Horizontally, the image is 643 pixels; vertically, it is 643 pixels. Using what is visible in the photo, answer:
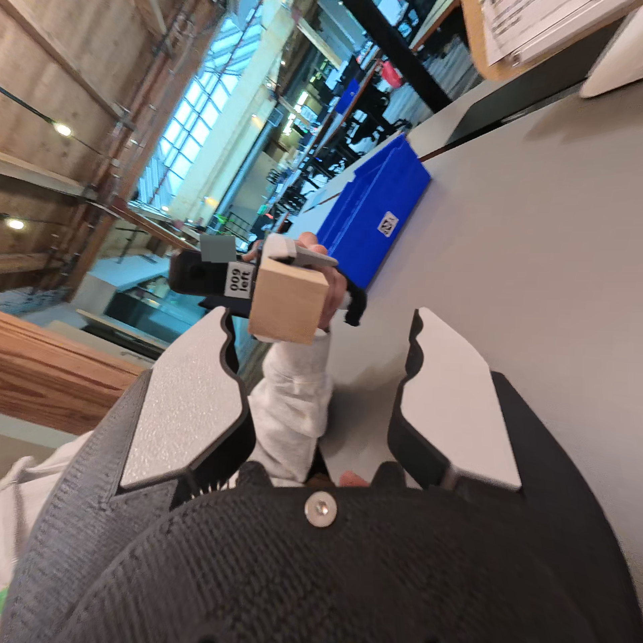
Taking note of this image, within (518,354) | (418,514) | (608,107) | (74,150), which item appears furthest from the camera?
(74,150)

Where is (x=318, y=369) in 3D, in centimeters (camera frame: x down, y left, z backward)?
(6.3, 0.4, -35.0)

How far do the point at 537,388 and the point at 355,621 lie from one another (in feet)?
0.79

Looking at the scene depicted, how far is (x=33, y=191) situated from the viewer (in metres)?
3.46

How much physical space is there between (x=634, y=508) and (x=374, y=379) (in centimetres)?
25.3

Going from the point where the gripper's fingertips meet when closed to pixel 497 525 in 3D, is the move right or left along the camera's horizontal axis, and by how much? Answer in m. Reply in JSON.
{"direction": "right", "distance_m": 0.033}

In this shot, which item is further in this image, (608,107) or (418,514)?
(608,107)

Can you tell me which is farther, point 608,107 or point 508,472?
point 608,107

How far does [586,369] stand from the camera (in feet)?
0.64

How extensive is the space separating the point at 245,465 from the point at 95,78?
5.29 metres

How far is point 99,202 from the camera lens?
14.082 ft

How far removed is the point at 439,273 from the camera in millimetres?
378

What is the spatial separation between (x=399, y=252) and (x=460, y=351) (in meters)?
0.44

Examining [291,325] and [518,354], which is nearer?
[291,325]

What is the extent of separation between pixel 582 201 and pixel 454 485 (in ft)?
1.09

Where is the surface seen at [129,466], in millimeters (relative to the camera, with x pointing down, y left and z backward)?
(32, 43, -60)

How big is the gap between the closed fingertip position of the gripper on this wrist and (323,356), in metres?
0.20

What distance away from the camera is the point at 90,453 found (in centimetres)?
6.3

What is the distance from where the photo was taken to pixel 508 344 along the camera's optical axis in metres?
0.25

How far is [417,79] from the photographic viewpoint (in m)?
0.76

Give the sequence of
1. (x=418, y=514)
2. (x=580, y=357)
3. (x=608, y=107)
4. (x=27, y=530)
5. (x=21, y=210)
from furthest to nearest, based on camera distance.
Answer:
(x=21, y=210), (x=608, y=107), (x=27, y=530), (x=580, y=357), (x=418, y=514)

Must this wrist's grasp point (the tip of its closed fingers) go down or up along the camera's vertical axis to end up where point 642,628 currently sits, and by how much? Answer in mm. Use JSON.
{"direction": "down", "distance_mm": 54}

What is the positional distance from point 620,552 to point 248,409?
8.0cm

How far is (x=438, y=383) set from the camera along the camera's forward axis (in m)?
0.08

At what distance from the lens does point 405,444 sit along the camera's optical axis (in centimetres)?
7.2

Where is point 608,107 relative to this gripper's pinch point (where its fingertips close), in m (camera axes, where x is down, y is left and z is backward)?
(-0.221, -0.306, -0.143)

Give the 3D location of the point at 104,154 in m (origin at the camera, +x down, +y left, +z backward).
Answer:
(-2.472, 3.216, -3.994)
